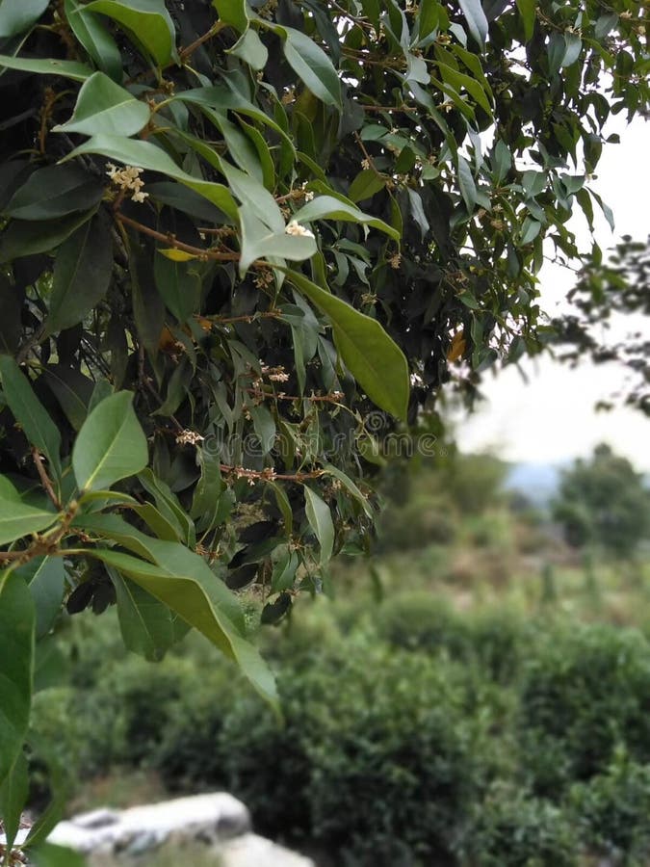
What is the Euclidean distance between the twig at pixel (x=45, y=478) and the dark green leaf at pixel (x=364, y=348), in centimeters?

19.5 centimeters

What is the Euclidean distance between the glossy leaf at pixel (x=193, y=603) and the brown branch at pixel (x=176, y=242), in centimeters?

23.8 centimeters

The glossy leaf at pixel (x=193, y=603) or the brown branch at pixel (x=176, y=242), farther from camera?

the brown branch

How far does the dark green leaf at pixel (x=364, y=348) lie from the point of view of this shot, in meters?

0.811 meters

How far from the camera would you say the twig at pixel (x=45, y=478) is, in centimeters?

84.0 centimeters

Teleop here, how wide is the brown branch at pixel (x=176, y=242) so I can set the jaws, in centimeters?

0.5 centimeters

